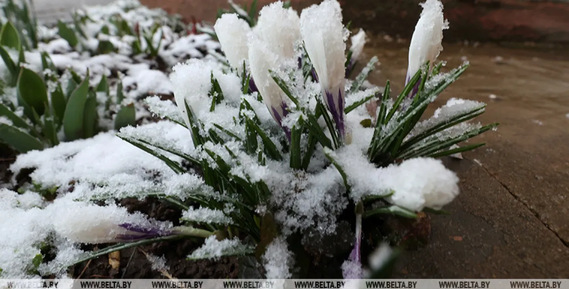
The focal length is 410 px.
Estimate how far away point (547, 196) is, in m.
0.246
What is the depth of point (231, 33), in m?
0.208
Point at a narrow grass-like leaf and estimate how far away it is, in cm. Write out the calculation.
Position in the image: (444, 143)
Endpoints: (400, 157), (496, 125)
Span in pixels = √((496 - 400)² + (157 - 125)²) = 101 px
True span ≈ 4.9 cm
Distance = focal length · true span / span in pixels = 410 · 4.9 / 101 = 19.9 cm
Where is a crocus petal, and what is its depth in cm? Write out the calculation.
Position in the image: (264, 77)
Endpoints: (253, 34), (285, 131)
Span in pixels = √((285 - 253)² + (131 - 34)²) = 102 px
True span ≈ 4.5 cm
Distance = focal length · true span / span in pixels = 410 · 4.5 / 102 = 18.1 cm
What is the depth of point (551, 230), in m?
0.217
